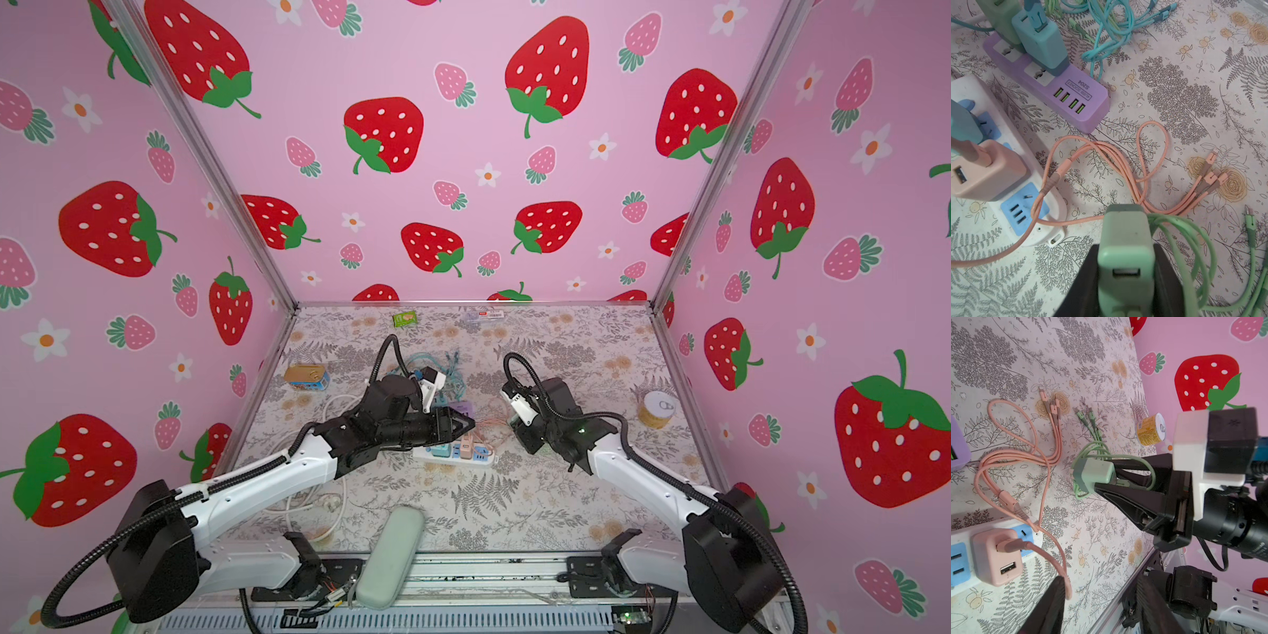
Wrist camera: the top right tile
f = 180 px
From the hand's current position, the blue socket near 1024,209 is to the left.
To grasp the white power strip near 959,85, the jaws have to slide left.
From the end effector fingertips to the pink charger near 986,175 it is 4.4 inches.
The distance separating the green plug near 1123,232 from the fingertips is 0.6 inches.
